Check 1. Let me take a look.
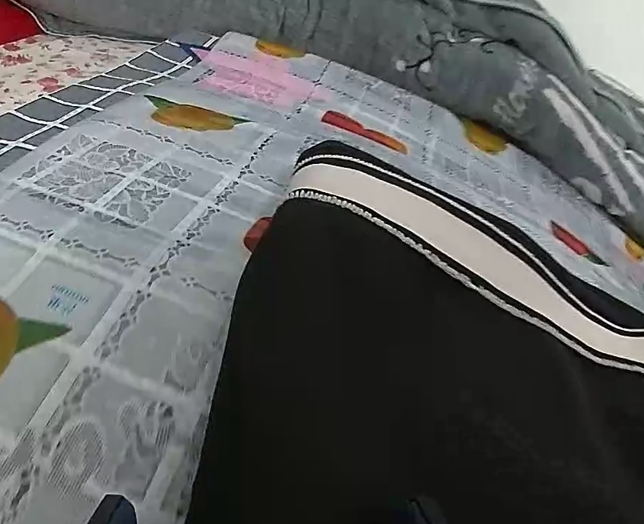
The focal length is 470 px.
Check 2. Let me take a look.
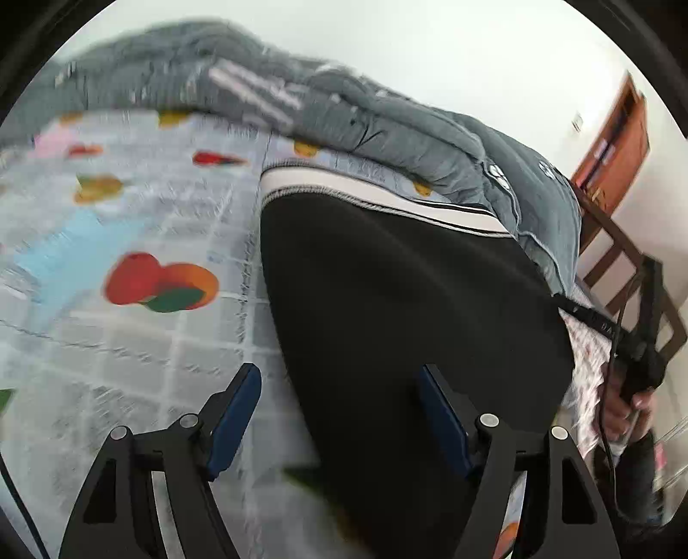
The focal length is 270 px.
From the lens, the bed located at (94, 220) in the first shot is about 191 mm away.
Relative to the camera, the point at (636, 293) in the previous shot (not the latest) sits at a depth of 424 mm.
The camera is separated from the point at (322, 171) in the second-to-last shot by 230 mm.
